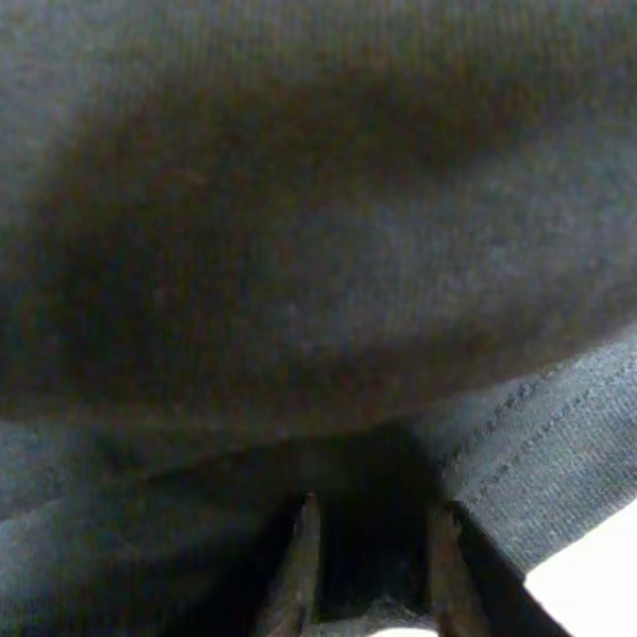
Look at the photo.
Input: How far sideways must you move the gripper to be aligned with the black cloth @ [213, 229] in inches?
Output: 1 inch to the left or so.
Input: Find how much the black cloth @ [213, 229] is above or below the end effector axis, per the wrist camera. [inches]
Output: That's 2 inches up, gripper frame.
